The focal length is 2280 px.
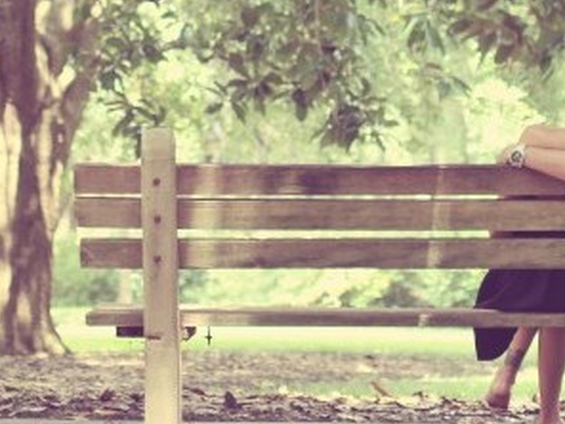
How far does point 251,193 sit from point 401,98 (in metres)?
22.3

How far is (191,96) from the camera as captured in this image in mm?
23902

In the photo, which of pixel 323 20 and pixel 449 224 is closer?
pixel 449 224

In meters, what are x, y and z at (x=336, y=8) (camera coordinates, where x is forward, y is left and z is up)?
(14.34, -0.34, 1.28)

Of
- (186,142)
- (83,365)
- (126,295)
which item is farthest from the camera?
(126,295)

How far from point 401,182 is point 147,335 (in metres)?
0.93

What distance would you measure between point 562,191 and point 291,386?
8487 mm

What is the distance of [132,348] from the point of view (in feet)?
70.2

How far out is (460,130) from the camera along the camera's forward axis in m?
37.1

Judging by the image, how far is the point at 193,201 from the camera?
23.7 feet

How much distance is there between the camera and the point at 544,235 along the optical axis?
7.48 meters

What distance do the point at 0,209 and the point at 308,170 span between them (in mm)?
11040

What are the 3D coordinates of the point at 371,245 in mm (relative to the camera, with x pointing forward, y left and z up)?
(7100, -276, -104)

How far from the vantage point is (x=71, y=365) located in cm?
1688

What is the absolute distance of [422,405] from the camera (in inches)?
462

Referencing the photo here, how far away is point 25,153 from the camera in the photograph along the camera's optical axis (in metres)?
17.8

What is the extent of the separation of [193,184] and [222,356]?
13325 mm

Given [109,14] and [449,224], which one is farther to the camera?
[109,14]

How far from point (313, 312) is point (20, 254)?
434 inches

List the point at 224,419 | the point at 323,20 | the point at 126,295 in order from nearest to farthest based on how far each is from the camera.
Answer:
the point at 224,419 → the point at 323,20 → the point at 126,295

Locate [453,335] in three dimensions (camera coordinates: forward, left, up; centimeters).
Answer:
(3119, -233, -168)

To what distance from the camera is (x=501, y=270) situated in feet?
24.7

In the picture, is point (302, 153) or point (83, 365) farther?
point (302, 153)
